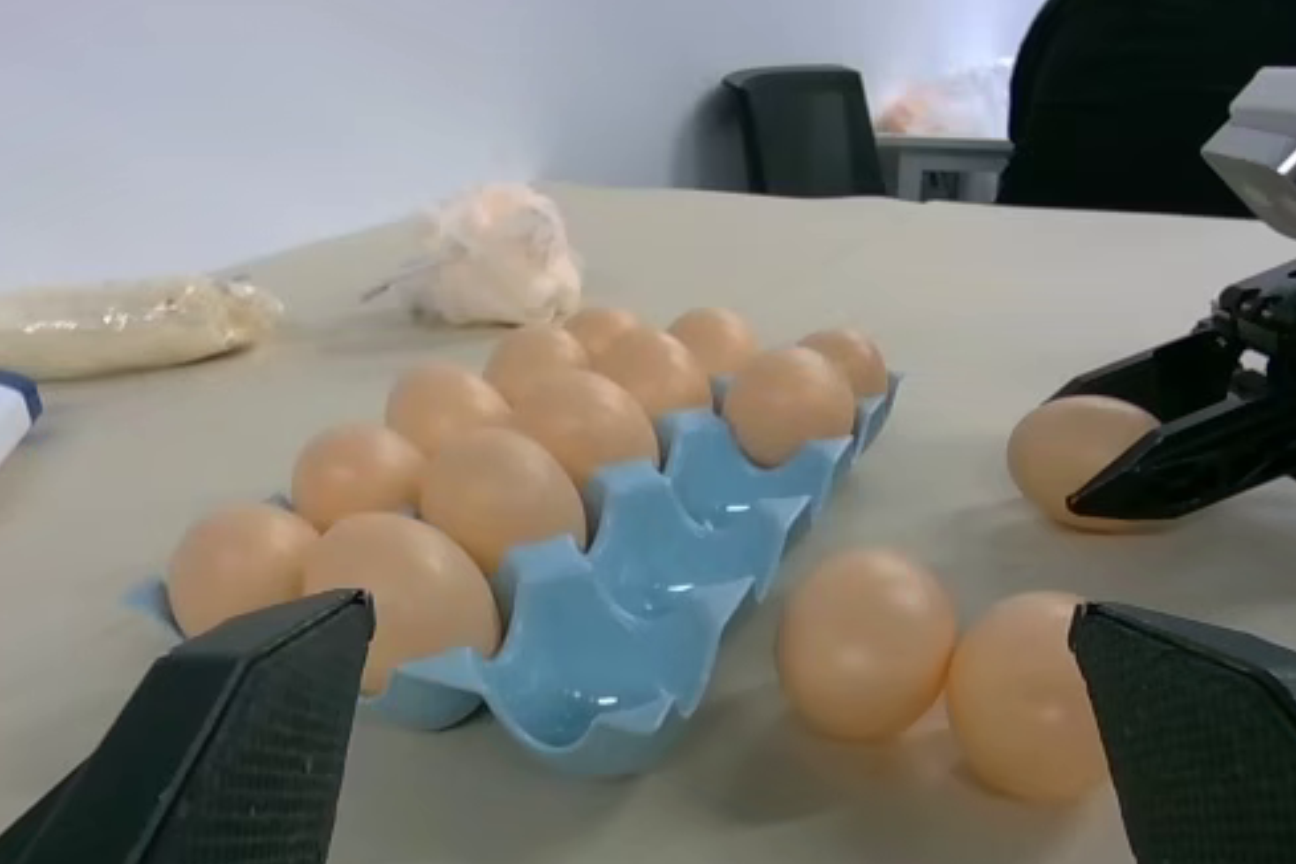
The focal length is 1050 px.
object width the tan egg at (867, 634): 4 cm
